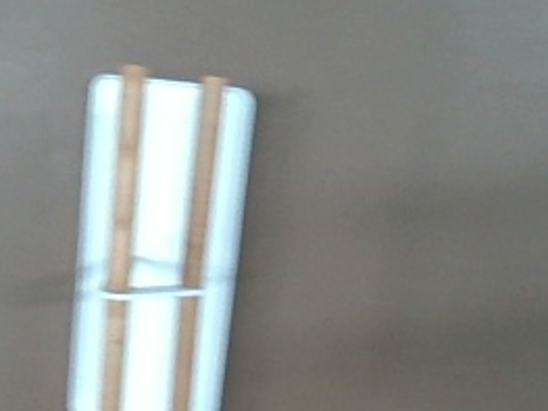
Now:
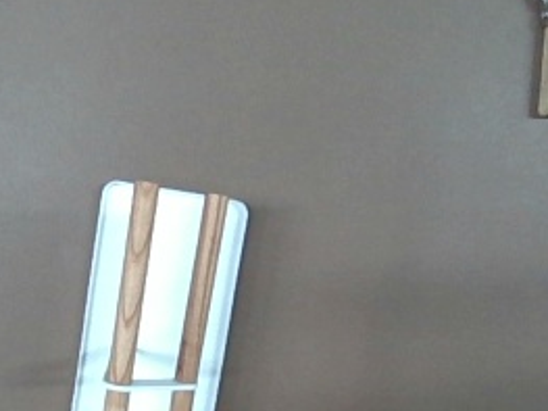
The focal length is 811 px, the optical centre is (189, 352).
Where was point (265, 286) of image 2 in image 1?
[275, 182]
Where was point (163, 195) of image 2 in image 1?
[155, 82]
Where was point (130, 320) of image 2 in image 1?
[124, 221]
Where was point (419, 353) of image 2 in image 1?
[445, 246]
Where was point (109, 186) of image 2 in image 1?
[97, 79]
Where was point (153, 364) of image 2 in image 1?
[154, 270]
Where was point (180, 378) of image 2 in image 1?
[185, 284]
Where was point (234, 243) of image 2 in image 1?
[239, 135]
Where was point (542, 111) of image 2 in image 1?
out of view
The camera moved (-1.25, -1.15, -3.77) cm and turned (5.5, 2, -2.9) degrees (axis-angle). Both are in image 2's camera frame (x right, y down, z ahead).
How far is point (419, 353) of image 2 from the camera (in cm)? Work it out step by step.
In image 1: (445, 246)
Lens distortion: small
Corrected for the turn = (445, 246) rotated by (-5.5, -2, 2.9) degrees = (415, 337)
Disparity in y = 337 − 353 = -16 px
Pixels from centre = 337 − 352 = -15 px
Depth = (focal length × move down − pixels from centre × move ahead) / disparity = (811 × (-1.15) − (-15) × (-3.77)) / (-16) = (-932.65 − 56.55) / (-16) = -989.2 / (-16) = 61.8 cm
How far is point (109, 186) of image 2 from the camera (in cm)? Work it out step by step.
In image 1: (97, 79)
Lens distortion: small
Corrected for the turn = (97, 79) rotated by (-5.5, -2, 2.9) degrees = (83, 157)
Disparity in y = 157 − 186 = -29 px
Pixels from centre = 157 − 352 = -195 px
Depth = (focal length × move down − pixels from centre × move ahead) / disparity = (811 × (-1.15) − (-195) × (-3.77)) / (-29) = (-932.65 − 735.15) / (-29) = -1667.8 / (-29) = 57.5 cm
